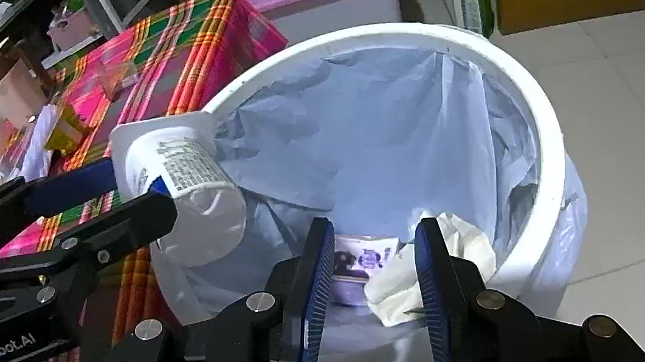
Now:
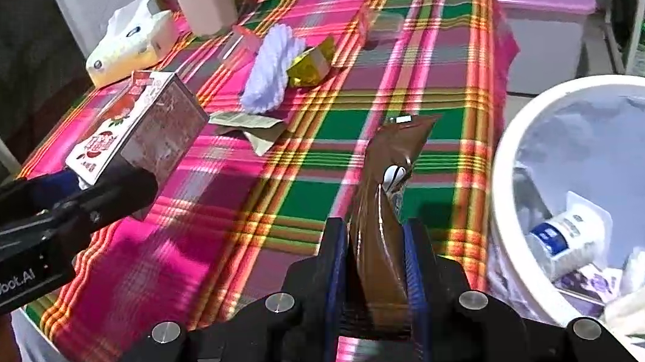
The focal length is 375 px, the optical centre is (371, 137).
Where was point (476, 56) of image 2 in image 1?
[186, 75]
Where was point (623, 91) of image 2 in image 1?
[316, 54]
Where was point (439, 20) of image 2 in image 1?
[172, 50]
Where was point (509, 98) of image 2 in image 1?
hidden
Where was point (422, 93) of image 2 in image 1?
hidden
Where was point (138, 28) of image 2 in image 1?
out of view
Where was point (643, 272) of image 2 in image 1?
hidden
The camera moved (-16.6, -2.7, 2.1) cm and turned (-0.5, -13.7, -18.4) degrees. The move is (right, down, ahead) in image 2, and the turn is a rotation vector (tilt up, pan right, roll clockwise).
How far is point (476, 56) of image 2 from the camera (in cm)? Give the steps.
Same point in image 1: (186, 75)
Lens distortion: too large to triangulate
Depth by eye ≈ 33.2 cm
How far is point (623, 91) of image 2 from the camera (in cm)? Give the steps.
Same point in image 1: (316, 54)
Lens distortion: too large to triangulate
Depth by eye ≈ 26.4 cm
